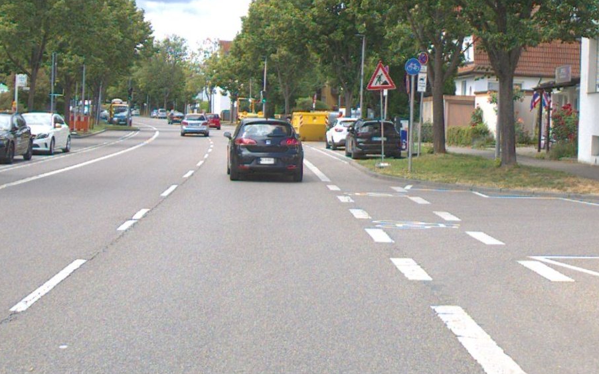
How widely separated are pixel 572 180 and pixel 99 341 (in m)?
19.5

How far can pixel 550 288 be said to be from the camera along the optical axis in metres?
9.97

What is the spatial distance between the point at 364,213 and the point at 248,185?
6723 millimetres

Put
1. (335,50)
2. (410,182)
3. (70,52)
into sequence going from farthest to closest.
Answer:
(335,50)
(70,52)
(410,182)

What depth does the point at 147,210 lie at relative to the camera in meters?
17.2

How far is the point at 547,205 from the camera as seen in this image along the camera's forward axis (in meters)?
19.9

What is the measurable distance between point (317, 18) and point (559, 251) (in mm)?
52049

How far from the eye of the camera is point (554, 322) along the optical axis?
8098 millimetres

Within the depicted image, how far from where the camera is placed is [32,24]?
47177 mm

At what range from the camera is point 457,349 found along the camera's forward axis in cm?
723

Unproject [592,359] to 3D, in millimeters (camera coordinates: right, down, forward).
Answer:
(1883, 1057, 6965)

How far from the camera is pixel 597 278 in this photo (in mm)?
10577

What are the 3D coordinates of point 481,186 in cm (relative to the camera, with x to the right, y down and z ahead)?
(403, -2, 2376)

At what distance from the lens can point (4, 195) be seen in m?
19.8

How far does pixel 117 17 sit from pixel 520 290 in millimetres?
54569

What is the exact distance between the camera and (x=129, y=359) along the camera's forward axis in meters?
6.91

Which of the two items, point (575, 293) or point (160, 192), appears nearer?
point (575, 293)

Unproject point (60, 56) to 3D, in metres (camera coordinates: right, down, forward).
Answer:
(-13.42, -7.02, 59.96)

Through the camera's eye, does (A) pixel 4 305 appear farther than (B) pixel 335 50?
No

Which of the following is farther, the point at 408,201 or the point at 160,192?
the point at 160,192

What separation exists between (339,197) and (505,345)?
13.2 metres

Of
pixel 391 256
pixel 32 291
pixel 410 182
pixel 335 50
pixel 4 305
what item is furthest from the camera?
pixel 335 50

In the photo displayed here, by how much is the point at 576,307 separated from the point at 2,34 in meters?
40.2
